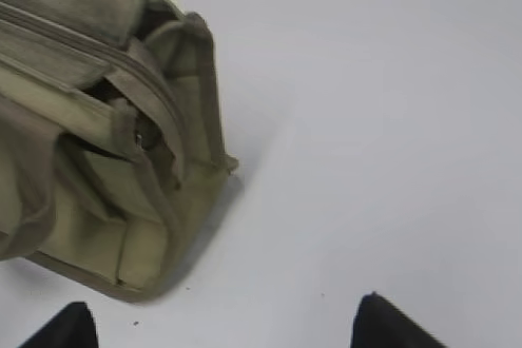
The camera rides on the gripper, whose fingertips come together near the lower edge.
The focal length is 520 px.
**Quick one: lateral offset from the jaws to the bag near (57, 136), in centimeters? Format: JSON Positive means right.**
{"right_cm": -8.3}

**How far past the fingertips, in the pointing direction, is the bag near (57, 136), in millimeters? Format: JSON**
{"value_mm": 165}

